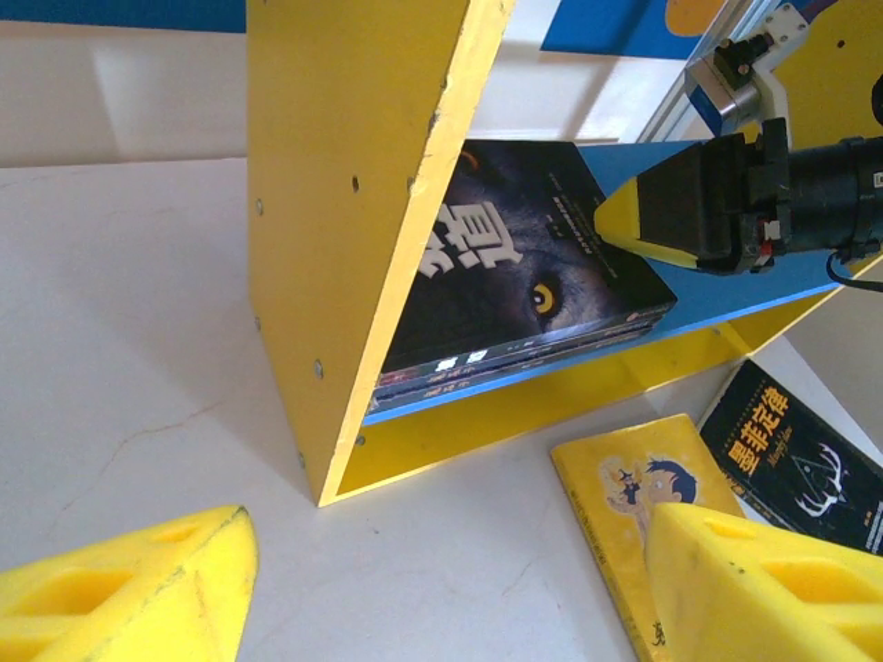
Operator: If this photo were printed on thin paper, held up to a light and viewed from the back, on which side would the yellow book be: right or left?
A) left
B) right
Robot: A
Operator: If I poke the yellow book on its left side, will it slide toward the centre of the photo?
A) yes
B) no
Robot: B
